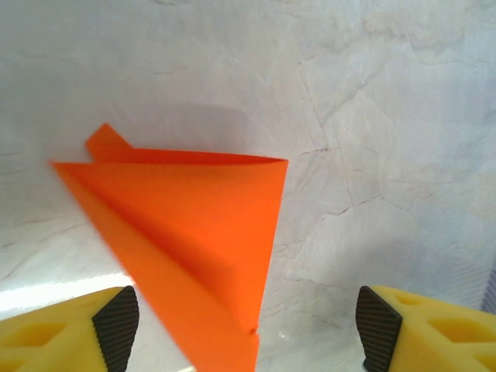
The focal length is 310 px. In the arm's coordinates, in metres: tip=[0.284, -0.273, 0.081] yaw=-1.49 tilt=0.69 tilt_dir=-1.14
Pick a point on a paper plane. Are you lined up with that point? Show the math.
Paper plane: at (194, 225)
Going straight down, the gripper lands at: (162, 238)
Gap right in the picture: about 0.016 m
Gap up in the picture: about 0.004 m
Picture right, in the arm's axes = (cos(yaw), sin(yaw)) = (cos(-1.49), sin(-1.49)) = (0.081, -0.997)
Picture up, in the arm's axes = (-sin(yaw), cos(yaw)) = (0.997, 0.081)
Move = gap right * picture right + gap up * picture up = 0.016 * (0.081, -0.997) + 0.004 * (0.997, 0.081) = (0.005, -0.016) m
Target = tip + move = (0.284, -0.273) + (0.005, -0.016) = (0.289, -0.289) m
Distance to move = sqrt(0.005^2 + (-0.016)^2) = 0.017 m
Lined up (within 0.02 m)? 0.017 < 0.02, so yes
